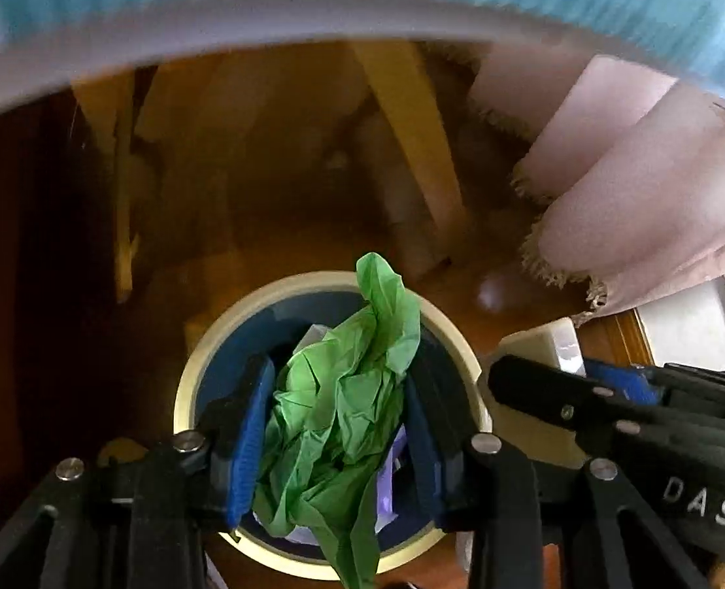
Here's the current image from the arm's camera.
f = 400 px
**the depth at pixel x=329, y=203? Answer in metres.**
0.620 m

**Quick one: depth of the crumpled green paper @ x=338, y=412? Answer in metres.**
0.109 m

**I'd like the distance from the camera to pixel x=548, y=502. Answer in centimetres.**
6.7 cm

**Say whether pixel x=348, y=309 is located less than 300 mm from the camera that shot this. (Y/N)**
N

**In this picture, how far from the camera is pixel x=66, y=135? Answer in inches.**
20.6 in

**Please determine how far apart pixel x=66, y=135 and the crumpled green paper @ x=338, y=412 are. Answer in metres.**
0.721 m

